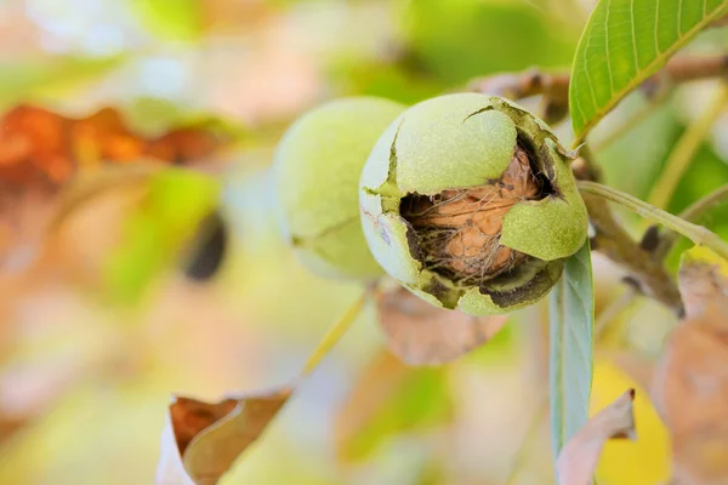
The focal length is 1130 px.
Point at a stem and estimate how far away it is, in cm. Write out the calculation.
Location: (335, 332)
Edge pixels: (302, 375), (370, 290)
Apparent size = √((370 - 302)² + (375 - 290)²) = 109 px
Real size ≈ 2.9 cm
Distance = focal length · real size / apparent size = 1130 · 2.9 / 109 = 30.1 cm
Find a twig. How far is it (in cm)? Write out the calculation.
Location: (624, 243)
Edge pixels: (573, 164), (677, 314)
Apparent size = √((677 - 573)² + (314 - 164)²) = 183 px
Real size ≈ 3.9 cm
Distance = focal length · real size / apparent size = 1130 · 3.9 / 183 = 24.1 cm
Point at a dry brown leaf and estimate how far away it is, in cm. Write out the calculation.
Location: (431, 329)
Edge pixels: (380, 320), (492, 337)
Apparent size = √((492 - 380)² + (337 - 320)²) = 113 px
Real size ≈ 2.8 cm
Distance = focal length · real size / apparent size = 1130 · 2.8 / 113 = 28.0 cm
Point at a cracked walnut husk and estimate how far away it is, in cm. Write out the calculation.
Location: (471, 203)
Edge pixels: (384, 135), (558, 275)
Apparent size = √((558 - 384)² + (275 - 135)²) = 223 px
Real size ≈ 4.3 cm
Distance = focal length · real size / apparent size = 1130 · 4.3 / 223 = 21.8 cm
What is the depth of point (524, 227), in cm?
21.0
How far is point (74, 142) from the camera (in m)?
0.350
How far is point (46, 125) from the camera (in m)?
0.342
